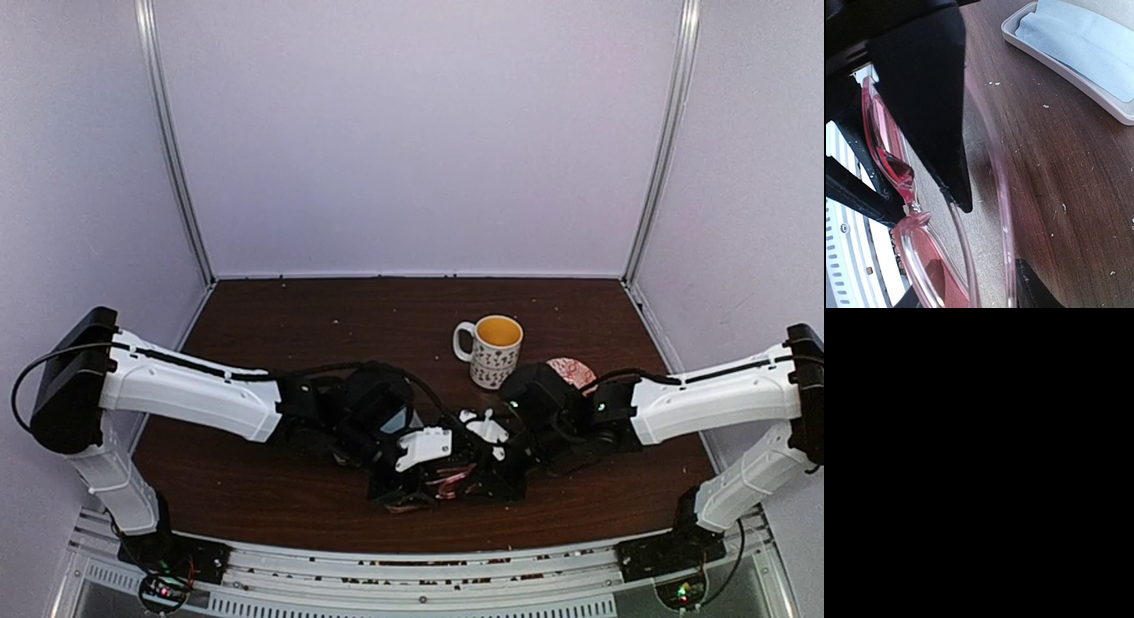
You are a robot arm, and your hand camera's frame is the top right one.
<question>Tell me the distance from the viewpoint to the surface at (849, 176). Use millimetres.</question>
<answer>75 millimetres.</answer>
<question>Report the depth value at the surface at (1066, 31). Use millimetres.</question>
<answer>179 millimetres.</answer>
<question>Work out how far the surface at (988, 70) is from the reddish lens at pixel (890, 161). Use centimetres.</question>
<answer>14.7 centimetres.</answer>
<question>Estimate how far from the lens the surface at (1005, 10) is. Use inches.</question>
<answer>8.8 inches.</answer>
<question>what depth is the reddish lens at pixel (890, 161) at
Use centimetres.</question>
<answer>9.6 centimetres.</answer>
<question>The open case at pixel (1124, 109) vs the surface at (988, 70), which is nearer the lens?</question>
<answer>The open case at pixel (1124, 109).</answer>
